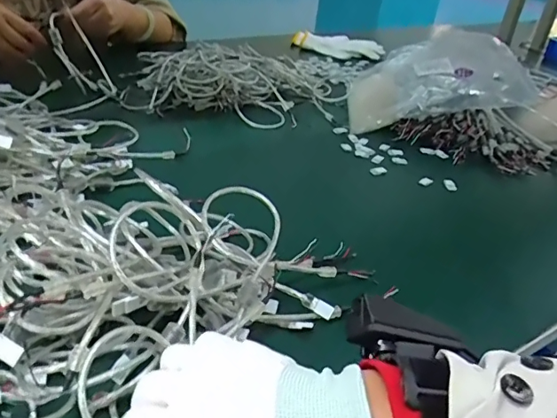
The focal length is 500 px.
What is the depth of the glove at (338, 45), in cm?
122.2
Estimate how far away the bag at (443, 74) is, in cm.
85.9
